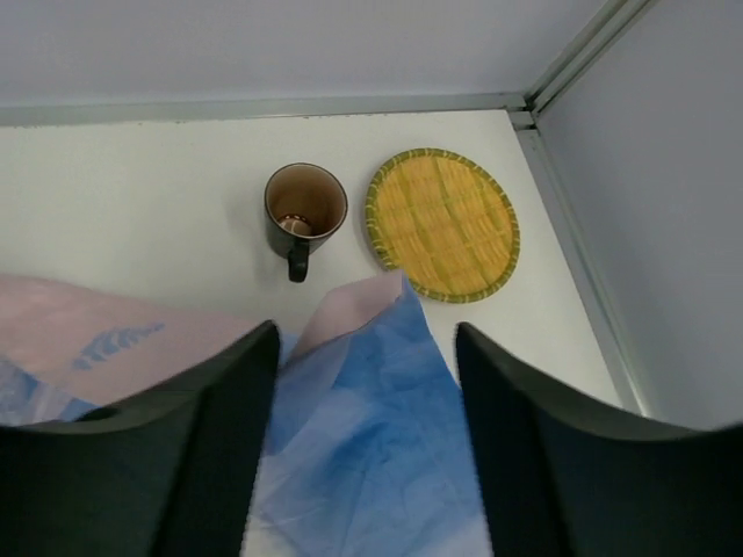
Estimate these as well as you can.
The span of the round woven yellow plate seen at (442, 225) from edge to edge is 17.5 cm.
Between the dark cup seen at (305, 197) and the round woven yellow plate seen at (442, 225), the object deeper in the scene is the round woven yellow plate.
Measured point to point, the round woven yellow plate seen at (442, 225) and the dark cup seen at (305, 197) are 15.8 cm apart.
